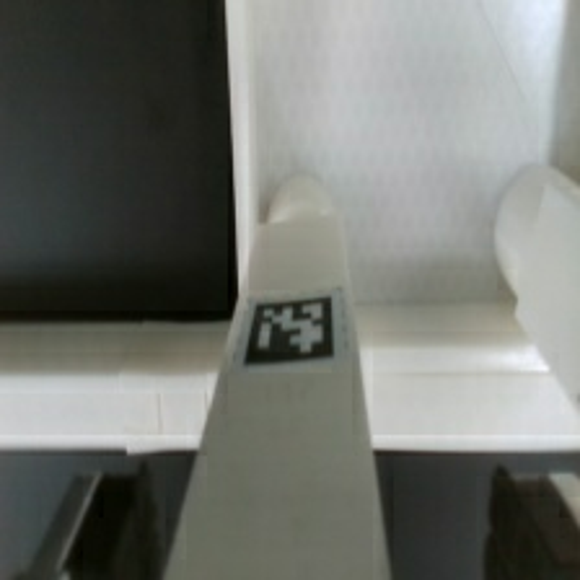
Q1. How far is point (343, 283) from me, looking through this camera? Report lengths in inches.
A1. Maybe 5 inches.

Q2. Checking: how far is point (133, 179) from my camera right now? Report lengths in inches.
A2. I'd say 7 inches.

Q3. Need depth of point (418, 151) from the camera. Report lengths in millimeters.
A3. About 176 millimeters.

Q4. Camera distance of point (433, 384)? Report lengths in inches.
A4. Point (433, 384) sits about 7 inches away.

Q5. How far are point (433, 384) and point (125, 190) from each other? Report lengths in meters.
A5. I get 0.14 meters.

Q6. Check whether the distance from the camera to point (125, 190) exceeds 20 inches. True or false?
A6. False.

